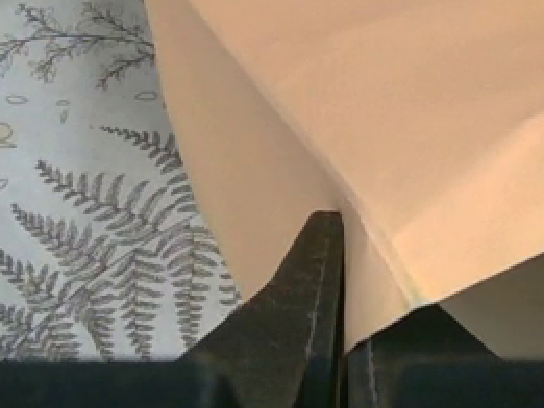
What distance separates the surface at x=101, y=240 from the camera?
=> 37.1 cm.
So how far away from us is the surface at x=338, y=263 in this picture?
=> 11.8 cm.
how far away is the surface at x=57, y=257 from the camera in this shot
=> 36.9 cm.
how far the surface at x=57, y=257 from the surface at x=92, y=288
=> 1.9 cm.
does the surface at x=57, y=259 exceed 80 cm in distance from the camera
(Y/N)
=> N.
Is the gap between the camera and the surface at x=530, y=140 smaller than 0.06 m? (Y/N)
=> N.
